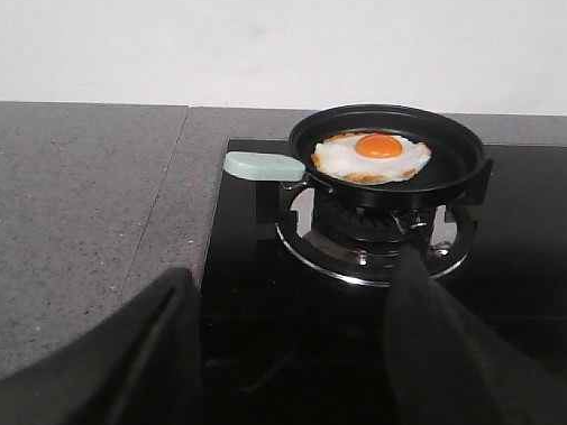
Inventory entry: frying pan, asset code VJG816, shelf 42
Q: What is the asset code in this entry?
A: VJG816
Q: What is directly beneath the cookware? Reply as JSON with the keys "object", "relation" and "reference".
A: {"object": "pan", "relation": "on", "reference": "stove burner"}
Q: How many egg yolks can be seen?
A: There is one egg yolk.
Q: in the picture how much farther away the fried egg at (372,157) is than the pale green handle at (263,166)
A: Roughly 9.1 centimeters farther from the camera.
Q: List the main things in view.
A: Pan, fried egg, stove burner, black stovetop, grey speckled counter, white wall
